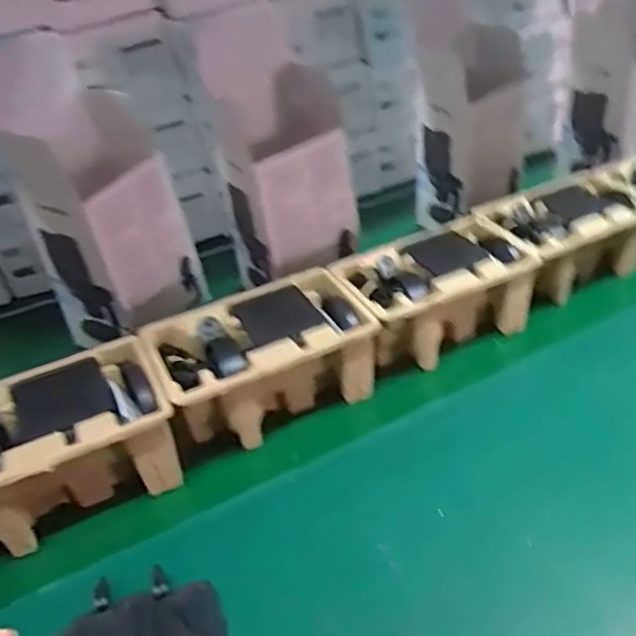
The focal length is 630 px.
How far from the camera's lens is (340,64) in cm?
101.0

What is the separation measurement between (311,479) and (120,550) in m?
0.187

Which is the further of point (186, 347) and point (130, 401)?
point (186, 347)

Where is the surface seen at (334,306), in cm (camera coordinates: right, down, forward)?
(2.1, -1.3, 72.5)

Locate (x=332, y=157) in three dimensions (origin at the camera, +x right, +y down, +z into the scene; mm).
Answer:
(21, -201, 787)

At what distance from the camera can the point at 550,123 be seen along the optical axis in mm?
1191

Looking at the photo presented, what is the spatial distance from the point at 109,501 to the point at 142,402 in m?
0.110

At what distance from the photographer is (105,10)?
88.3cm

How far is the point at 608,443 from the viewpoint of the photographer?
695mm

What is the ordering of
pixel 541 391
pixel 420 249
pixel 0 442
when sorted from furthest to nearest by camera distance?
pixel 420 249
pixel 541 391
pixel 0 442

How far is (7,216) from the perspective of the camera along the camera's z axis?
3.049ft

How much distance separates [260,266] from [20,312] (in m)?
0.381

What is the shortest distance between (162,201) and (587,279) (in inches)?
22.56

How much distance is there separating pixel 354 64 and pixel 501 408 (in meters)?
0.618

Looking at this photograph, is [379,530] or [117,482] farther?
[379,530]

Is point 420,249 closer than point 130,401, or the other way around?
point 130,401

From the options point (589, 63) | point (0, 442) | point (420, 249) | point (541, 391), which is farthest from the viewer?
point (589, 63)

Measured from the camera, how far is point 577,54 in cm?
94.8

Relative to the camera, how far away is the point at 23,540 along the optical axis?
613 mm

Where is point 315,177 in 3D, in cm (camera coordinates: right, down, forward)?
(-0.1, -17.8, 80.0)

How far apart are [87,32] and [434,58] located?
0.502 meters

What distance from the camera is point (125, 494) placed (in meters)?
0.681

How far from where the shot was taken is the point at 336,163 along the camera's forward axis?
79.3cm
